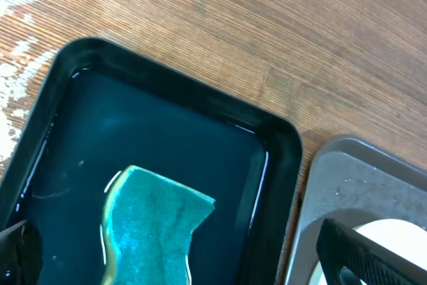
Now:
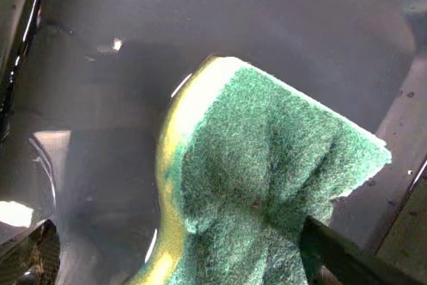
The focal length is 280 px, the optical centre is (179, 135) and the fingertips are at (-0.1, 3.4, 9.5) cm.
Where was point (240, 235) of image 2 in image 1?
[142, 250]
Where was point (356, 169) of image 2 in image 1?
[198, 212]
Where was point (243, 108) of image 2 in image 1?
[137, 187]
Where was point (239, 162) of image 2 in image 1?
[138, 211]
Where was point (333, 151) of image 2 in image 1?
[184, 204]
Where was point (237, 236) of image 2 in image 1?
[141, 251]
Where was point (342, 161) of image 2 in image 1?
[189, 209]
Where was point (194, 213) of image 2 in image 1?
[118, 239]
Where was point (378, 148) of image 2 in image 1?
[208, 201]
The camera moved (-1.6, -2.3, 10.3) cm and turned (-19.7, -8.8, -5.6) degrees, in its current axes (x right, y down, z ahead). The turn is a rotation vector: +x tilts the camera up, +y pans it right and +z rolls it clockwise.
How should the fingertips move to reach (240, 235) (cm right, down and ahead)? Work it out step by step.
Same point in image 1: (142, 250)
Lens distortion: small
With the camera's turn undone = (142, 250) rotated by (19.7, 8.8, 5.6) degrees = (181, 146)
Shift in y = 146 - 235 = -89 px
Pixels from centre = 146 - 135 = 11 px
Depth = (focal length · move down - pixels from centre · move ahead) / shift = (280 · (-2.3) - 11 · 10.3) / (-89) = (-644 - 113.3) / (-89) = -757.3 / (-89) = 8.5 cm
Right of the camera = (x - centre x) · depth / focal length = (240 - 179) · 8.5 / 280 = 1.9 cm
Down from the camera = (y - centre y) · depth / focal length = (235 - 135) · 8.5 / 280 = 3.0 cm
Offset = (right, down, depth) - fingertips = (1.9, 3.0, 8.5) - (-0.1, 3.4, 9.5) = (2.0, -0.4, -1.0) cm
Is that point where the fingertips would close? yes
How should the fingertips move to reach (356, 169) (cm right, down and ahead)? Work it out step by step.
Same point in image 1: (198, 212)
Lens distortion: small
With the camera's turn undone = (198, 212) rotated by (19.7, 8.8, 5.6) degrees = (238, 118)
Shift in x = 238 - 356 = -118 px
Pixels from centre = 238 - 179 = 59 px
Depth = (focal length · move right - pixels from centre · move ahead) / shift = (280 · (-1.6) - 59 · 10.3) / (-118) = (-448 - 607.7) / (-118) = -1055.7 / (-118) = 8.9 cm
Right of the camera = (x - centre x) · depth / focal length = (356 - 179) · 8.9 / 280 = 5.6 cm
Down from the camera = (y - centre y) · depth / focal length = (169 - 135) · 8.9 / 280 = 1.1 cm
Offset = (right, down, depth) - fingertips = (5.6, 1.1, 8.9) - (-0.1, 3.4, 9.5) = (5.7, -2.3, -0.6) cm
Is that point where the fingertips would close? no
